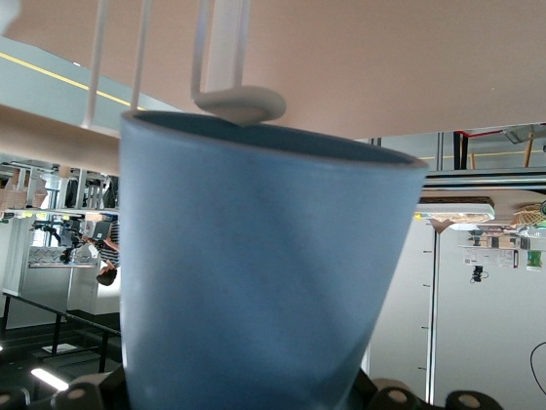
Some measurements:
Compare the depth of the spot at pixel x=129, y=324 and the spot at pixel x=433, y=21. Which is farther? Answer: The spot at pixel x=433, y=21
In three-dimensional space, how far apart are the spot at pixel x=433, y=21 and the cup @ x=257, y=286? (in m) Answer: Around 0.324 m
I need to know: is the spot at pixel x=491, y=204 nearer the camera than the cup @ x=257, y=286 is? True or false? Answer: False
